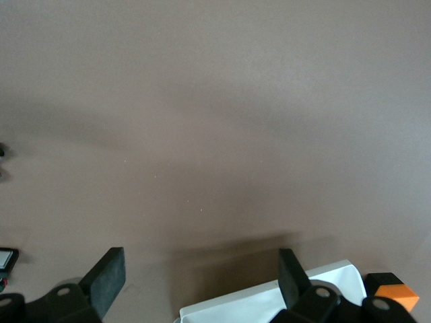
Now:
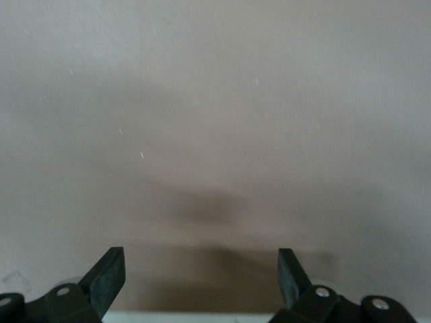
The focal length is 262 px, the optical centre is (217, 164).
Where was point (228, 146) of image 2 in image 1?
[247, 195]
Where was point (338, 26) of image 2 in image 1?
[299, 128]
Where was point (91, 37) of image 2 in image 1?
[166, 157]
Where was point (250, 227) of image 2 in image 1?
[260, 229]
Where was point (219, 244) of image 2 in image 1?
[245, 241]
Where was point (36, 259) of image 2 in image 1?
[143, 275]
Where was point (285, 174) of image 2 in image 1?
[276, 201]
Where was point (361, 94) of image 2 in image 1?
[311, 157]
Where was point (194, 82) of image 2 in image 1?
[227, 169]
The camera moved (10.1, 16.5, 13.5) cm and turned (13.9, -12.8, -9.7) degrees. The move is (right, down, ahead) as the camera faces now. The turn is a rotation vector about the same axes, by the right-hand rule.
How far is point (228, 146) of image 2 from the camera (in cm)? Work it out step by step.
In image 1: (247, 195)
Lens distortion: small
Corrected for the turn = (247, 195) rotated by (-13.9, 12.8, 9.7) degrees = (301, 277)
Shift in y = 277 - 146 = 131 px
Pixels from centre = 277 - 164 = 113 px
Depth = (focal length · move down - pixels from centre · move ahead) / shift = (262 · 16.5 - 113 · 13.5) / 131 = (4323 - 1525.5) / 131 = 2797.5 / 131 = 21.4 cm
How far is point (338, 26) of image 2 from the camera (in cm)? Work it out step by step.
In image 1: (299, 128)
Lens distortion: small
Corrected for the turn = (299, 128) rotated by (-13.9, 12.8, 9.7) degrees = (370, 213)
Shift in y = 213 - 26 = 187 px
Pixels from centre = 213 - 164 = 49 px
Depth = (focal length · move down - pixels from centre · move ahead) / shift = (262 · 16.5 - 49 · 13.5) / 187 = (4323 - 661.5) / 187 = 3661.5 / 187 = 19.6 cm
